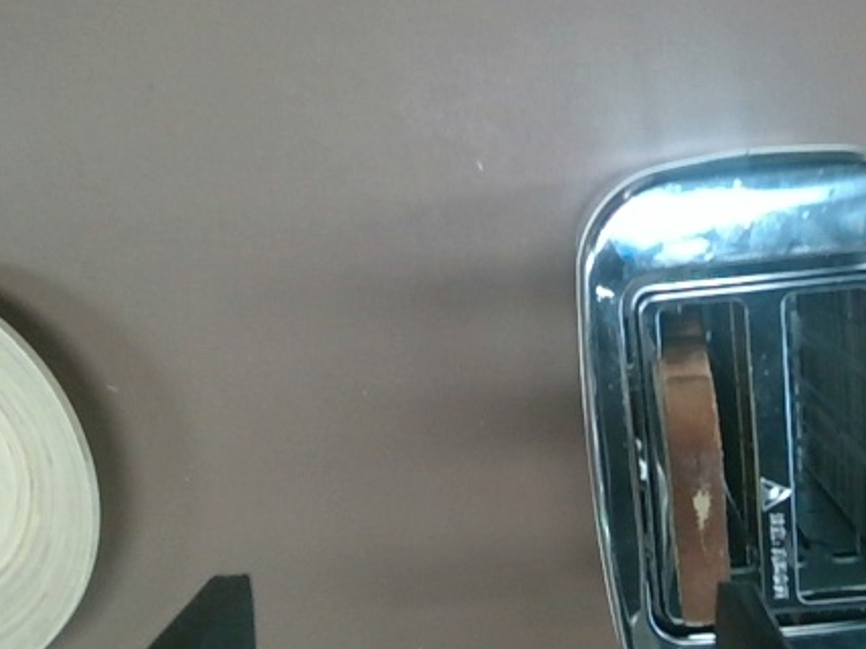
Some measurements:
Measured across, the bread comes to 22 mm.
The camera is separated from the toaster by 319 mm.
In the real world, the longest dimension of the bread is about 131 mm.
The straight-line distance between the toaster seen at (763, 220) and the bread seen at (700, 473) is 106 mm.
